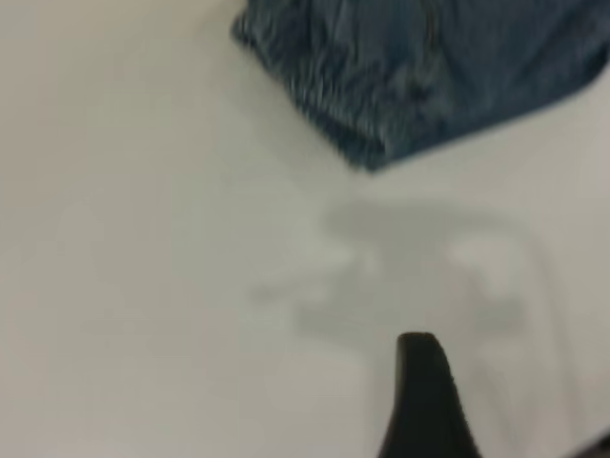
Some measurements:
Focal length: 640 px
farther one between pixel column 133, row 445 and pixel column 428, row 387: Pixel column 133, row 445.
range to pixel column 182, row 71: 50 centimetres.
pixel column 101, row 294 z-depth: 48 centimetres.
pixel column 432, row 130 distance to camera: 46 centimetres.
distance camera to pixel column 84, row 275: 49 centimetres.
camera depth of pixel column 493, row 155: 48 centimetres.
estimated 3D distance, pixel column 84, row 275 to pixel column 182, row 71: 17 centimetres.
